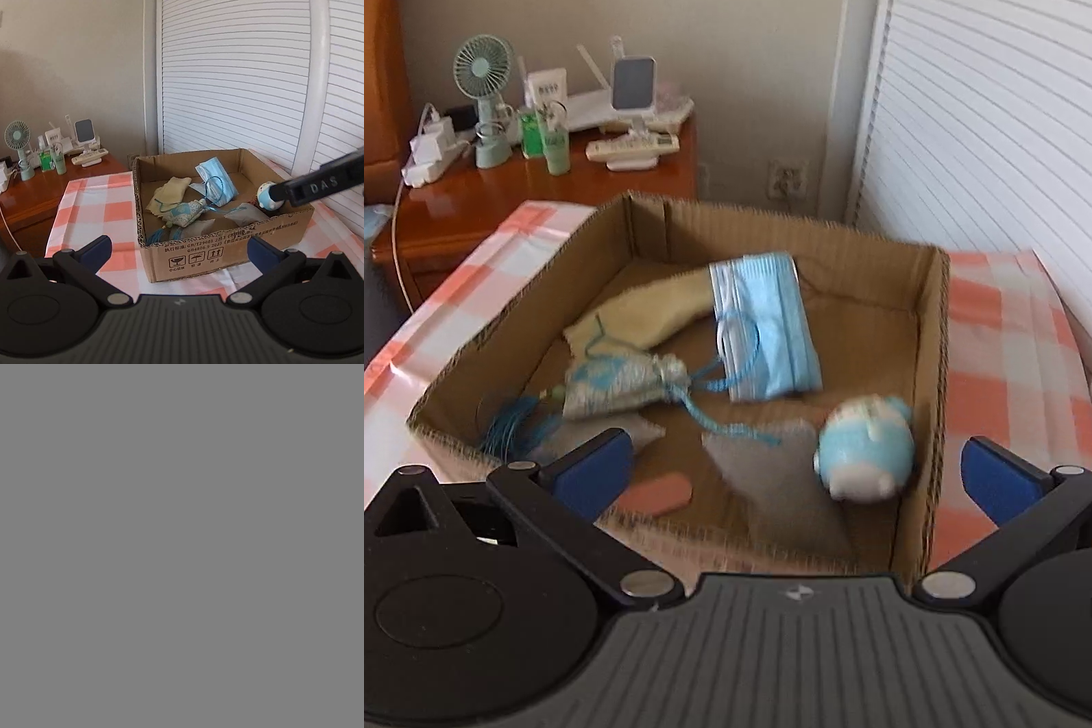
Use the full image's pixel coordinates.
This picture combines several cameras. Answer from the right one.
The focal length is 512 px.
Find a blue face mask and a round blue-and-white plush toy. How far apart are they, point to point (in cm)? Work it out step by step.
Blue face mask: pixel (765, 322), depth ≈ 30.1 cm
Round blue-and-white plush toy: pixel (867, 451), depth ≈ 23.0 cm
Gap across the image ≈ 7.9 cm
Depth gap = 30.1 − 23.0 = 7.1 cm
Distance = √(gap across the image² + depth gap²) = √(7.9² + 7.1²) = 10.6 cm
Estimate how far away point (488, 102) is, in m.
0.636
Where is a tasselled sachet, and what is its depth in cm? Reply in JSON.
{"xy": [618, 383], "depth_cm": 27.3}
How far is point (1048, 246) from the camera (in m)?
0.472
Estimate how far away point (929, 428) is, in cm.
24.3
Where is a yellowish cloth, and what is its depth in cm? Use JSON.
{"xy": [652, 314], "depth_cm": 33.6}
